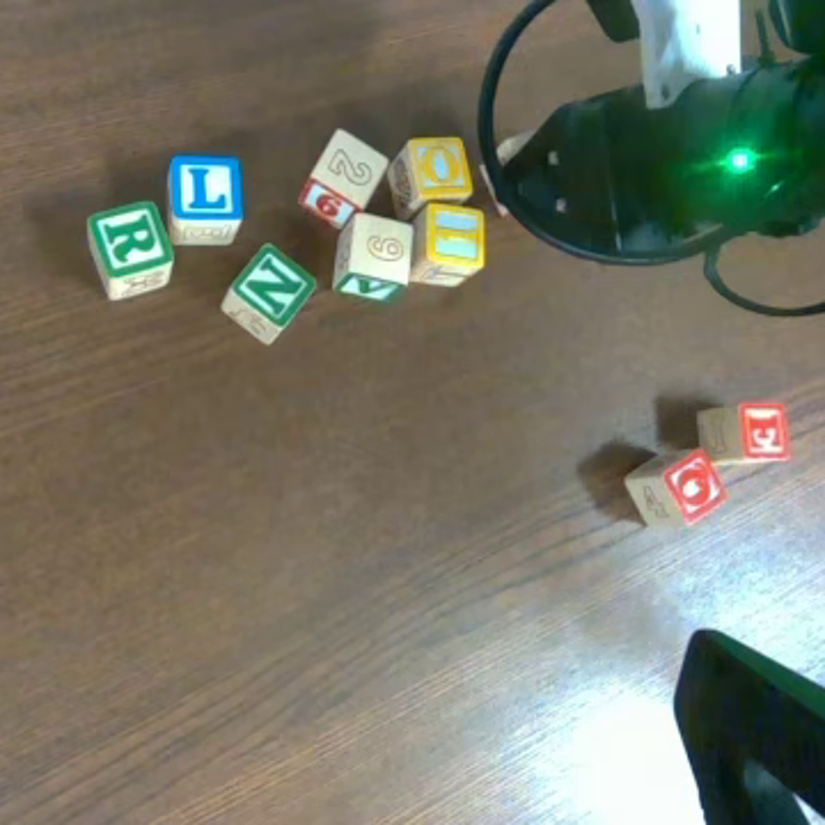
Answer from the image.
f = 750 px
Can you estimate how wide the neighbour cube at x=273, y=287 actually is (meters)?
Around 0.031 meters across.

